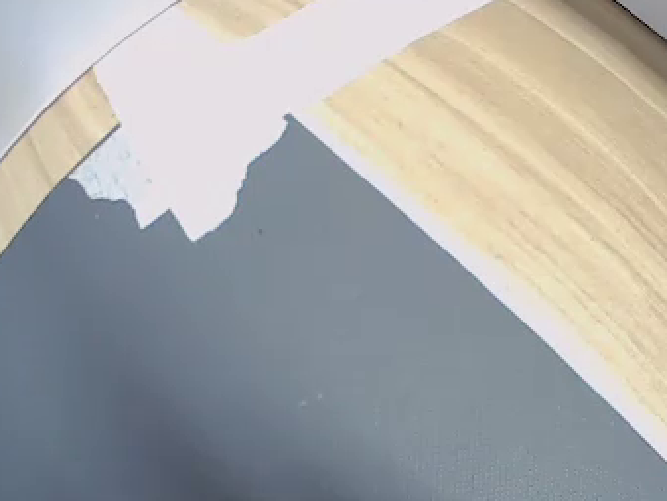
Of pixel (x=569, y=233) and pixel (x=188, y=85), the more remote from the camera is pixel (x=188, y=85).
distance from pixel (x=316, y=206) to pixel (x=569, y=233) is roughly five centimetres
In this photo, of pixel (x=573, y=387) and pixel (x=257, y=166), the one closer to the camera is pixel (x=573, y=387).
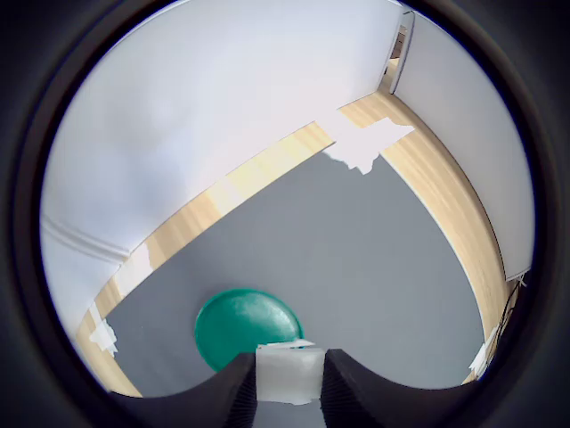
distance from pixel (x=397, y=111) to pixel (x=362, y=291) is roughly twenty-one centimetres
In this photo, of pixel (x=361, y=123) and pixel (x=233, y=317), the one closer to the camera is pixel (x=233, y=317).
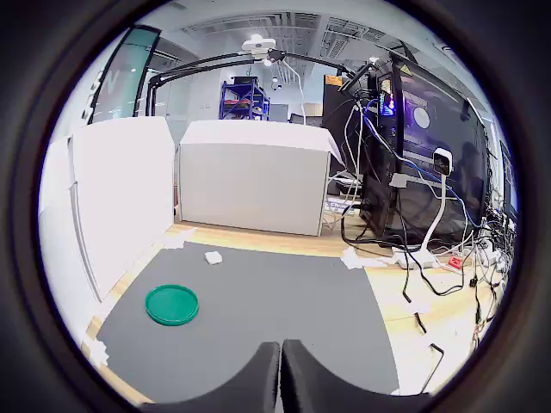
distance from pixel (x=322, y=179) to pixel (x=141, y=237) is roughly thirty-nine centimetres
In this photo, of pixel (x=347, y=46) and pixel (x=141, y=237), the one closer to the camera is pixel (x=141, y=237).
